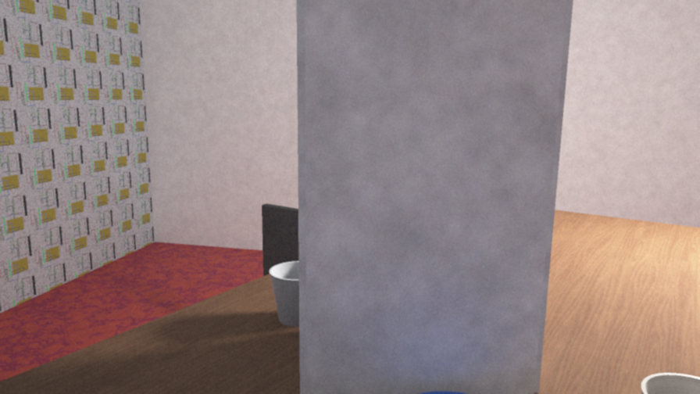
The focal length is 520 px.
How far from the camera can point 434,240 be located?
0.552 metres

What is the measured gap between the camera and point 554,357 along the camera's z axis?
0.682 metres

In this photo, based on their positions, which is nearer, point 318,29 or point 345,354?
point 318,29

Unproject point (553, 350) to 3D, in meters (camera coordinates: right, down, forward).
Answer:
(0.273, 0.206, 0.701)

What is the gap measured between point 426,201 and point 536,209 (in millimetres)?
119

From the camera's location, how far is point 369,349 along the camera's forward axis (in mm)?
569

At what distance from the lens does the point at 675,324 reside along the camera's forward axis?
78.4cm

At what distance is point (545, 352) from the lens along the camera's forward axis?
696mm

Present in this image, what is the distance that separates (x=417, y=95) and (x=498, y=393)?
0.347 meters

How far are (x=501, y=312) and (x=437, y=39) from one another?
299 mm

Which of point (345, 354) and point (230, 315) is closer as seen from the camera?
point (345, 354)

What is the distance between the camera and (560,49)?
0.524 meters

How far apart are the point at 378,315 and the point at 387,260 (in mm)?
62

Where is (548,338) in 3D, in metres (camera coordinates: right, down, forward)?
(0.281, 0.199, 0.737)

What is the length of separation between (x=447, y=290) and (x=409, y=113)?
19.4 cm

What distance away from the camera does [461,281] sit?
1.847 ft

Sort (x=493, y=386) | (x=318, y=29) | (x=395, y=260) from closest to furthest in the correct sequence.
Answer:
(x=318, y=29), (x=395, y=260), (x=493, y=386)

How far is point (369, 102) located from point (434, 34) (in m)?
0.092

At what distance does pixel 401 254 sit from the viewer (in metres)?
0.552

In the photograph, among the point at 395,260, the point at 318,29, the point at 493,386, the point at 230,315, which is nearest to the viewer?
the point at 318,29

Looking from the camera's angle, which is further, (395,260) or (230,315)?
(230,315)

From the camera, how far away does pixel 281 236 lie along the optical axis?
7.151 ft

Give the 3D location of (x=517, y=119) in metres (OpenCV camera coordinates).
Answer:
(0.171, -0.079, 0.534)
